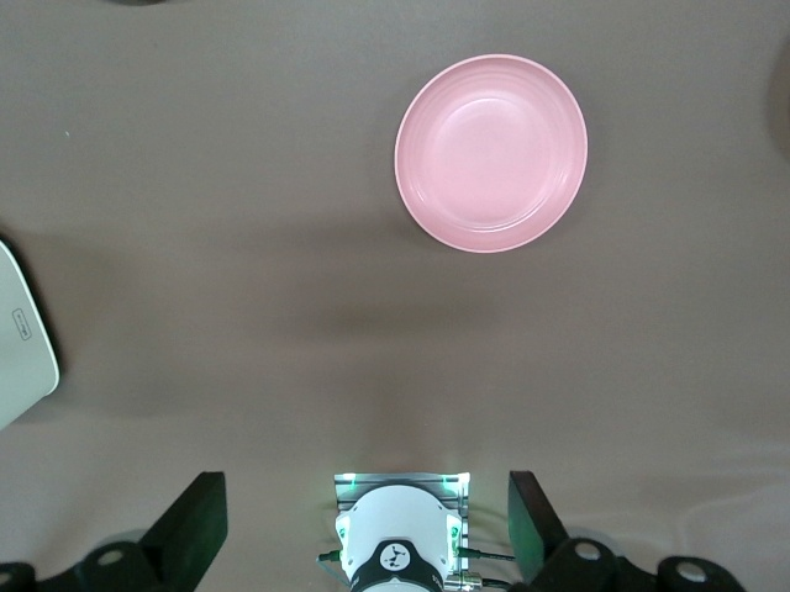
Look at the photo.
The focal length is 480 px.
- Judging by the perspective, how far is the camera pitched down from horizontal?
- 68 deg
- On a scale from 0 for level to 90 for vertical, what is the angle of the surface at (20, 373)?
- 85 deg
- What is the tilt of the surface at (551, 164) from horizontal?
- 21 deg
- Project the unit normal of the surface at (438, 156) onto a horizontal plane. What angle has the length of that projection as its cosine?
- 84 deg
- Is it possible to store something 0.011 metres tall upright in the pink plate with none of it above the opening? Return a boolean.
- True
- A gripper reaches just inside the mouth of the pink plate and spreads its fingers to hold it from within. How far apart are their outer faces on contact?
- 0.184 metres
